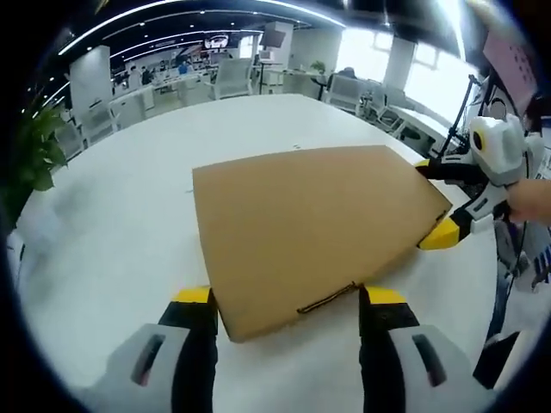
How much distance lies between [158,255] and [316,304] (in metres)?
0.201

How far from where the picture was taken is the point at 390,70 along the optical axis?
2735mm

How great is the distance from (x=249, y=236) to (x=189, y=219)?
15.8 centimetres

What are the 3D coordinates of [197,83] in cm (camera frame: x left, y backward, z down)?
(126.4, -191.5, -180.5)

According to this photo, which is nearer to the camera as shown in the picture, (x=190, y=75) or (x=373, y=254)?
(x=373, y=254)

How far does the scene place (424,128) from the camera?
1.357 meters

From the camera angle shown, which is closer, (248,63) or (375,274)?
(375,274)

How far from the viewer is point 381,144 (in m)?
0.517

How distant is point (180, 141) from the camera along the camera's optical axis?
1.268ft

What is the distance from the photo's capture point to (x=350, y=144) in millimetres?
457

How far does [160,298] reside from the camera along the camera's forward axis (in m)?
0.151

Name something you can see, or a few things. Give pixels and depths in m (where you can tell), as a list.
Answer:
- broad white round counter (112, 224)
- flat brown cardboard shoe box (310, 227): 0.129 m

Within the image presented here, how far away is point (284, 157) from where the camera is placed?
0.595ft

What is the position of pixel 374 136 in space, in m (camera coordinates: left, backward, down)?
(-0.314, -0.556, -0.261)

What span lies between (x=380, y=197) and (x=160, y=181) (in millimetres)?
350

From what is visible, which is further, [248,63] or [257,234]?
[248,63]

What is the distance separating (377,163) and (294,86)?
432.1 centimetres

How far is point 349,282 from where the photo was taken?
0.105m
